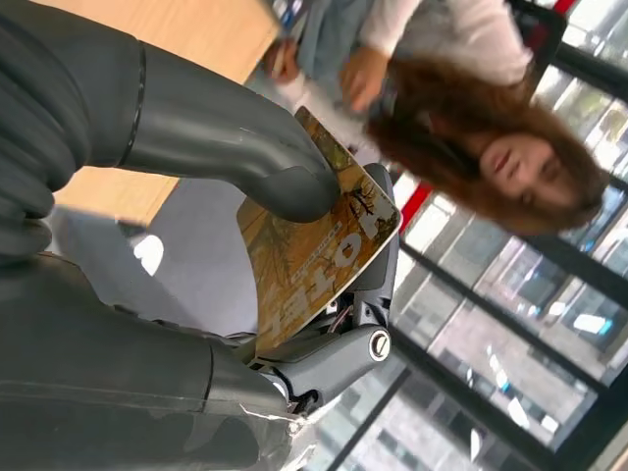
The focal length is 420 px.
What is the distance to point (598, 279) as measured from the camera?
2.32m

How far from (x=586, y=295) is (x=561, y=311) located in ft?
0.54

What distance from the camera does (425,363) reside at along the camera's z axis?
8.471ft

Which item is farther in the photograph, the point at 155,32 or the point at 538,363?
the point at 538,363

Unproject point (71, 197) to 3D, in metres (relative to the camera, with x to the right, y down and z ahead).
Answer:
(-0.285, -0.044, 0.515)

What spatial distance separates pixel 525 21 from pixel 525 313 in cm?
191.4

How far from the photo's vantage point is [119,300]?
129.9 centimetres

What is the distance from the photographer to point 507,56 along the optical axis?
775 millimetres

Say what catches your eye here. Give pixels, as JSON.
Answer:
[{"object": "room key", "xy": [319, 251]}]

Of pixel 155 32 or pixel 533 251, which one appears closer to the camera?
pixel 155 32

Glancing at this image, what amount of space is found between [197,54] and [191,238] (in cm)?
164.2

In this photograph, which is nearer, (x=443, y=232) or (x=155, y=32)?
(x=155, y=32)

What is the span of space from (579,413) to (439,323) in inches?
35.59

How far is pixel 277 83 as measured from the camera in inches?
35.75

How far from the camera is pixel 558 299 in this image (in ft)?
7.78

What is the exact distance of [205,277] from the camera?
2382mm

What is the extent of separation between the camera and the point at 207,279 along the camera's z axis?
2.40 meters

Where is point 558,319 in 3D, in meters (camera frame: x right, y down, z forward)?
(1.426, 0.489, 2.355)
